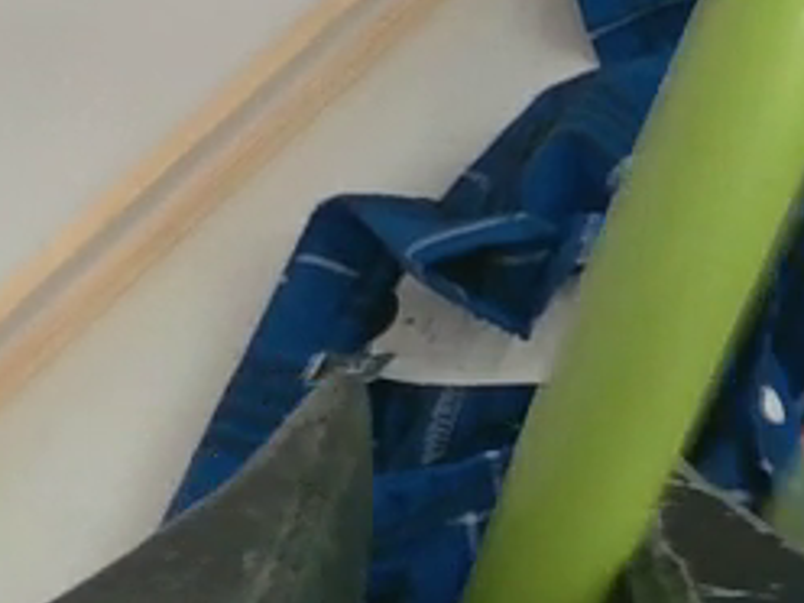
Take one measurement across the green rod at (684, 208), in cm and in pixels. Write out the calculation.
Physical size ≈ 1.2 cm
Opposite edges: (628, 182), (772, 249)
Size in pixels = sqrt((772 - 628)^2 + (249 - 182)^2) = 159 px
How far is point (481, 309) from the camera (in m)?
0.396
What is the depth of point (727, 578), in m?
0.087
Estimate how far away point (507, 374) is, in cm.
43.2
